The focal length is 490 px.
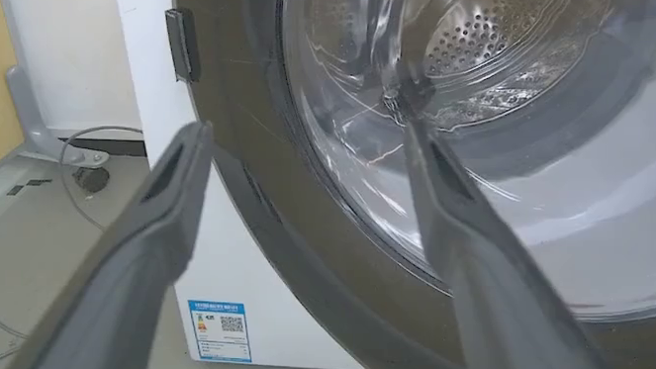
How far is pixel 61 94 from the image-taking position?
1070 millimetres

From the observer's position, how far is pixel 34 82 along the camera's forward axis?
105.6cm

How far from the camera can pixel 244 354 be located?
2.149 ft

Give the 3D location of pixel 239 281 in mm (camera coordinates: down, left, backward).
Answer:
(109, 102, -575)

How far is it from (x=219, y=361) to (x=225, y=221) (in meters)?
0.247

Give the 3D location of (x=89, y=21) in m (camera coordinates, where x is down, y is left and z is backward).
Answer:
(-0.341, 0.506, -0.967)

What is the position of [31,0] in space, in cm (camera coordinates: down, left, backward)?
(-38.2, 62.6, -94.7)

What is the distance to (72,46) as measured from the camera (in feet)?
3.290

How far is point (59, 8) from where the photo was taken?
954 mm

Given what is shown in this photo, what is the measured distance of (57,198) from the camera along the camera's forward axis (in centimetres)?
102.9

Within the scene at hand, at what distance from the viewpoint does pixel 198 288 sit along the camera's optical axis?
1.924 ft

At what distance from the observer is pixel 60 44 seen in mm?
999

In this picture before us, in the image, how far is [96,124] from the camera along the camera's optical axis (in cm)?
110.9
